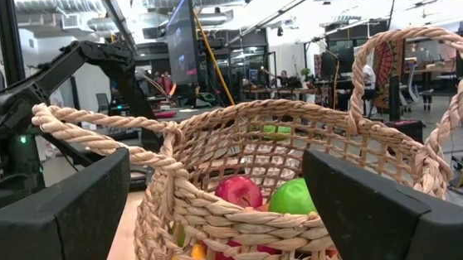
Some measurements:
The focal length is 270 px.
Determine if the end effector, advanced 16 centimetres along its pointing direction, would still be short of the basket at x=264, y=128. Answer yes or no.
Yes.
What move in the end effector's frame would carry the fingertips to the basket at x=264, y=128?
Right 9.9 centimetres, then down 12.0 centimetres, then forward 30.3 centimetres.
